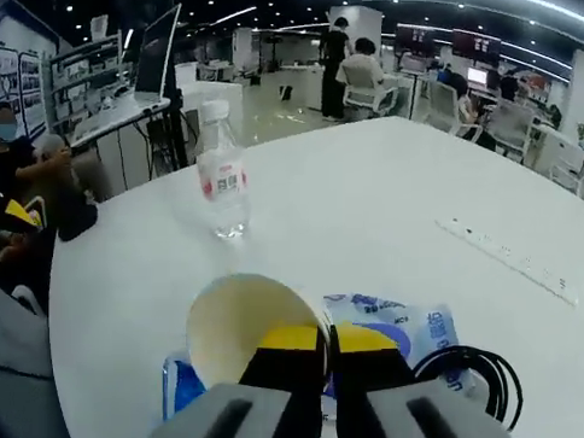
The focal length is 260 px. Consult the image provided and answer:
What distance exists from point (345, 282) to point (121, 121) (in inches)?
21.90

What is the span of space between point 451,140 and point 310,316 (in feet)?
2.83

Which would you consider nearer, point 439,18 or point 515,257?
point 515,257

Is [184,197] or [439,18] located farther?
[439,18]

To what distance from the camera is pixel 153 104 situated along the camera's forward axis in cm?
48.1

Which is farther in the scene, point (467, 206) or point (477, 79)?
point (477, 79)

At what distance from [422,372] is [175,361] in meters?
0.20

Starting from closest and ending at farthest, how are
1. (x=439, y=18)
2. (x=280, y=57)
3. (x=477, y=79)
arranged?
(x=477, y=79), (x=439, y=18), (x=280, y=57)

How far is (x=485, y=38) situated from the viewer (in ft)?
5.30

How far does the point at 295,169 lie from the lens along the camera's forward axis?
1.656ft

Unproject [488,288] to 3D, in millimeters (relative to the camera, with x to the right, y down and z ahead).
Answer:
(238, 90, 238)

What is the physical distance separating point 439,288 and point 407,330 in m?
0.08

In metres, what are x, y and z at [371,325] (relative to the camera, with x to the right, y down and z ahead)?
(0.070, 0.099, 0.212)

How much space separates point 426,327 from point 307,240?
184mm

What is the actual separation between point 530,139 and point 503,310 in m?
2.77

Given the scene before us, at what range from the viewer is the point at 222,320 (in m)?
0.11

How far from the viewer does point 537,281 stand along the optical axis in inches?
8.90

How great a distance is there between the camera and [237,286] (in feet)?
0.36

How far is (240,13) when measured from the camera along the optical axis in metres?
4.46

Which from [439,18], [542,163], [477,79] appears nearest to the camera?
[542,163]

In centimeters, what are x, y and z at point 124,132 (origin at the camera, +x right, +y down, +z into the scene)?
(-115.7, -56.7, 138.6)

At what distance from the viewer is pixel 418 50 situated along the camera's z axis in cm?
245.8

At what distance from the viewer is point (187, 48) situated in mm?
4367
